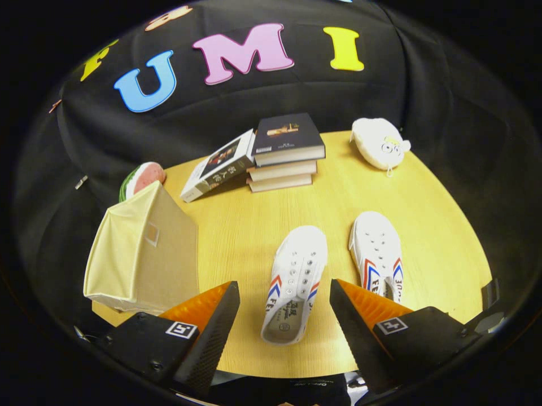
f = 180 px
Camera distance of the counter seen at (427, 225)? Roughly 11.9in.
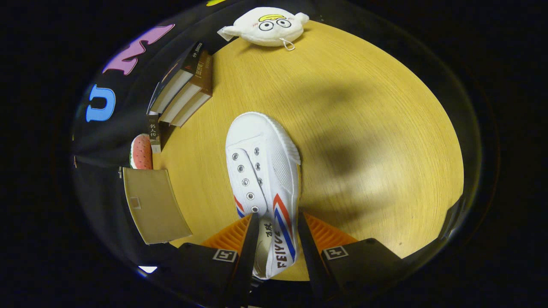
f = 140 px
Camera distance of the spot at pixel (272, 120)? Roughly 6.8in.
